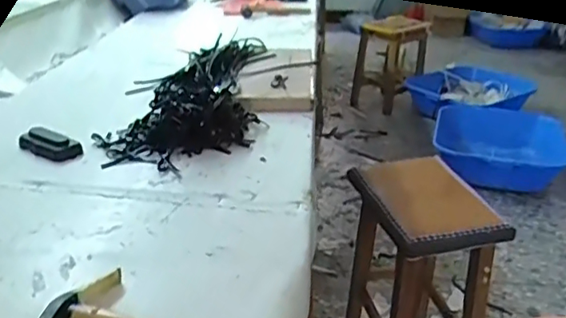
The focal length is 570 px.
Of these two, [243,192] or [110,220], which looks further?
[243,192]

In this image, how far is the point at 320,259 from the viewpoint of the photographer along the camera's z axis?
6.165ft

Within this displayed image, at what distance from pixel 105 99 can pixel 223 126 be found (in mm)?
323

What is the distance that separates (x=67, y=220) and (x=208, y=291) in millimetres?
217

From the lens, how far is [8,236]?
0.678 meters

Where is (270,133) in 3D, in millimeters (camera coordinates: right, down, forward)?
(-21, -43, 971)

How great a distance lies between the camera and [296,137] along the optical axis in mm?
967

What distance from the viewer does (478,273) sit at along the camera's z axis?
50.26 inches

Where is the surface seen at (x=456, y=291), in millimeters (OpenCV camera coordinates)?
(533, 407, 1756)

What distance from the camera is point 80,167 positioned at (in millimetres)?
859

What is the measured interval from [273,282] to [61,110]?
25.95 inches

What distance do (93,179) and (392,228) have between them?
62.4 centimetres

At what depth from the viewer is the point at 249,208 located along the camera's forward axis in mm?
753

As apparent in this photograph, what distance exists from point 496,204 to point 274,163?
5.806ft

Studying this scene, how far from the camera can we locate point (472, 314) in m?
1.398

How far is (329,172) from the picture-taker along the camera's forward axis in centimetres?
253.4

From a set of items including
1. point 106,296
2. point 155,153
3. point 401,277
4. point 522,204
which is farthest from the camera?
point 522,204

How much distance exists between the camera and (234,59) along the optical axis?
1246 mm

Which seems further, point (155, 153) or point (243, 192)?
point (155, 153)

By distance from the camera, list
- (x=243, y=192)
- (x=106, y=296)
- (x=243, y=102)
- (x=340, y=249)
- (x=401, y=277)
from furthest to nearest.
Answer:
(x=340, y=249) → (x=401, y=277) → (x=243, y=102) → (x=243, y=192) → (x=106, y=296)

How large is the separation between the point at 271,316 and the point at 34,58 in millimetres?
1185

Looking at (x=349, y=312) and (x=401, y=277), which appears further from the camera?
(x=349, y=312)

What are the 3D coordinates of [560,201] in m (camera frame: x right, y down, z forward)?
(1.154, 0.178, 2.377)
